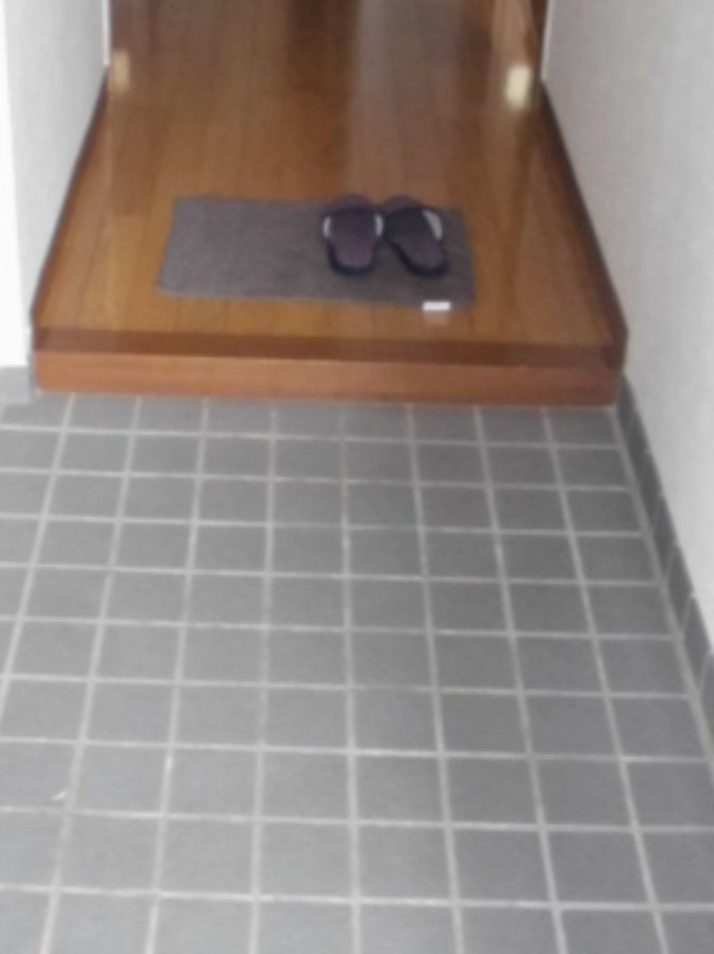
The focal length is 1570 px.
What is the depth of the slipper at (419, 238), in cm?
264.6
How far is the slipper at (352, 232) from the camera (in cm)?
264.4
